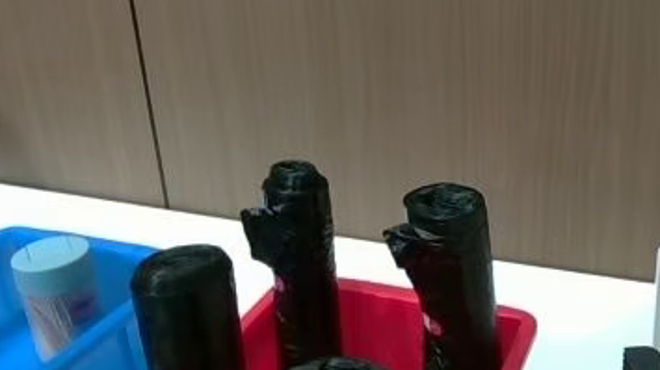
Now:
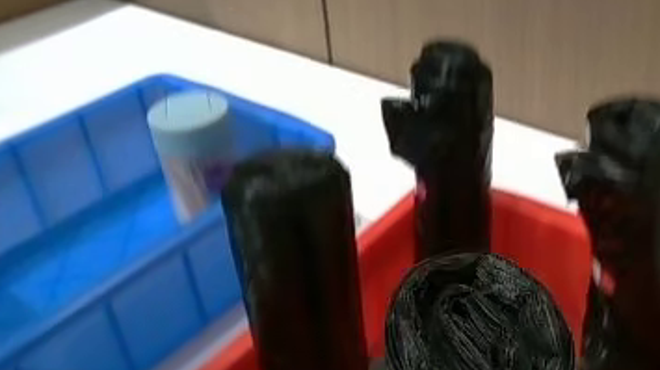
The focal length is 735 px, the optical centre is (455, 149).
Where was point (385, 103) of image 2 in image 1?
[244, 213]
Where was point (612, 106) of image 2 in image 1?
[420, 191]
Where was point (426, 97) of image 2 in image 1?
[277, 205]
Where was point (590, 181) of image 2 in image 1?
[412, 245]
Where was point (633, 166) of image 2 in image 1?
[440, 231]
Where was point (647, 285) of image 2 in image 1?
[465, 322]
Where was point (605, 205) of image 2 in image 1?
[424, 262]
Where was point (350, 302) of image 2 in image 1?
[238, 366]
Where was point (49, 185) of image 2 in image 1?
out of view
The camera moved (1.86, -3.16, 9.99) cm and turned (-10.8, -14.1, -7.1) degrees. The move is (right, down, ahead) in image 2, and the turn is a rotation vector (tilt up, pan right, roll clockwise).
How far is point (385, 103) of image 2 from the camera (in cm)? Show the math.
Same point in image 1: (244, 213)
Lens distortion: small
Without the rotation = (244, 213) rotated by (10.8, 14.1, 7.1) degrees = (432, 59)
Parallax in x = 432 − 385 = 47 px
Pixels from centre = 432 − 455 = -23 px
Depth = (focal length × move right − pixels from centre × move ahead) / parallax = (735 × 1.86 − (-23) × 9.99) / 47 = (1367.1 − (-229.77)) / 47 = 1596.87 / 47 = 34.0 cm
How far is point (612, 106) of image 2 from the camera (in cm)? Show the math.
Same point in image 1: (420, 191)
Lens distortion: small
Without the rotation = (420, 191) rotated by (10.8, 14.1, 7.1) degrees = (607, 58)
Parallax in y = 58 − 106 = -48 px
Pixels from centre = 58 − 149 = -91 px
Depth = (focal length × move down − pixels from centre × move ahead) / parallax = (735 × (-3.16) − (-91) × 9.99) / (-48) = (-2322.6 − (-909.09)) / (-48) = -1413.51 / (-48) = 29.4 cm
